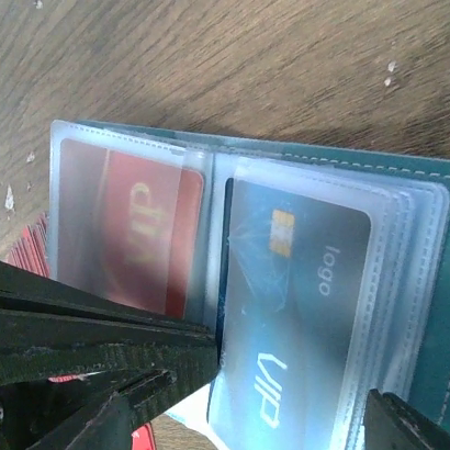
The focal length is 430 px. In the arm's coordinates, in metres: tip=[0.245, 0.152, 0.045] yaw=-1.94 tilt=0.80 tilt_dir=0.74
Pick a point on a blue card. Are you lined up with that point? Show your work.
Blue card: at (294, 249)
Spot straight below the gripper: (298, 392)
Offset right in the picture ≈ 0.000 m
Offset up in the picture ≈ 0.036 m
Picture right, in the arm's axes = (cos(yaw), sin(yaw)) = (cos(-1.94), sin(-1.94)) = (-0.361, -0.933)
Picture up, in the arm's axes = (-sin(yaw), cos(yaw)) = (0.933, -0.361)
Move = offset right · picture right + offset up · picture up = 0.000 · (-0.361, -0.933) + 0.036 · (0.933, -0.361) = (0.034, -0.013) m
Goal = tip + move = (0.245, 0.152) + (0.034, -0.013) = (0.279, 0.139) m
Distance to move = √(0.034² + (-0.013)²) = 0.036 m
Lined up (within 0.02 m)? 0.036 ≥ 0.02, so no
